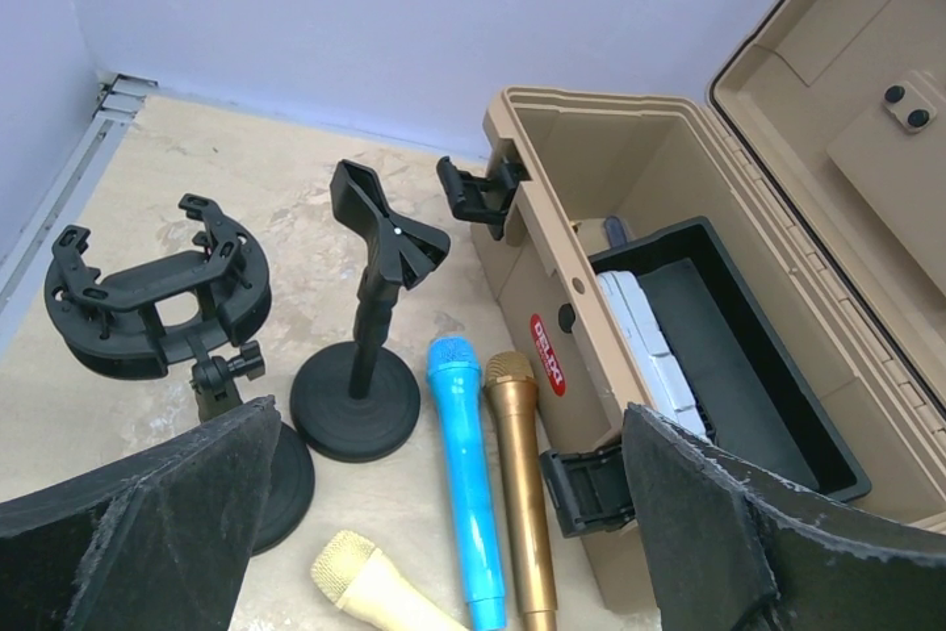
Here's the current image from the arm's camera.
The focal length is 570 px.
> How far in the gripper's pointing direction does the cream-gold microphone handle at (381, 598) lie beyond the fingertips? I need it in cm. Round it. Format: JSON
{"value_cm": 3}
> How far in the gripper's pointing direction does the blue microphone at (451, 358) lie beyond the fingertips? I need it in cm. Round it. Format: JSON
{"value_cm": 22}
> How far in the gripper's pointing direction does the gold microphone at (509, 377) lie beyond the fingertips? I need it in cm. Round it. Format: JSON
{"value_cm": 21}
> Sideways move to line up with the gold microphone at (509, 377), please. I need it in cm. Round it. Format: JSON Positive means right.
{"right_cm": 3}
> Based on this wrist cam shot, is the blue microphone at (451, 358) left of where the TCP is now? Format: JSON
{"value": true}
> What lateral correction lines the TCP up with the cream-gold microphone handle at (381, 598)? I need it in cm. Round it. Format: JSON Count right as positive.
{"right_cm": -6}
